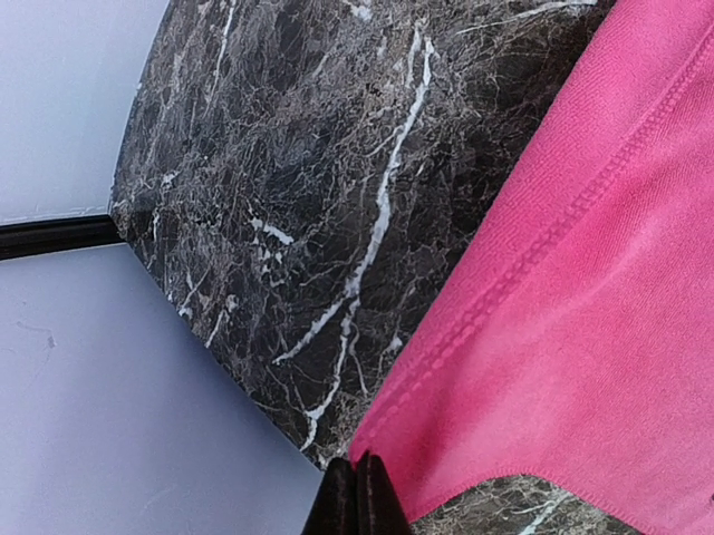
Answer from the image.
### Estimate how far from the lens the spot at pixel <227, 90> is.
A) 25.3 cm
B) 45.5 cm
A

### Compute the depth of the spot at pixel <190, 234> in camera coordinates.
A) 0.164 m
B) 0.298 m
B

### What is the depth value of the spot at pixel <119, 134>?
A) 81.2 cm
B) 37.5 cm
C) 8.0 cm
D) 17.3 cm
B

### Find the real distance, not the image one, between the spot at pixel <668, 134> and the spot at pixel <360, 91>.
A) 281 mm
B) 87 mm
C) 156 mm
C

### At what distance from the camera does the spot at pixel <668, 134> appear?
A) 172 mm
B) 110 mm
B

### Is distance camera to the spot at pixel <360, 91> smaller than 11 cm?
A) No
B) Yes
A

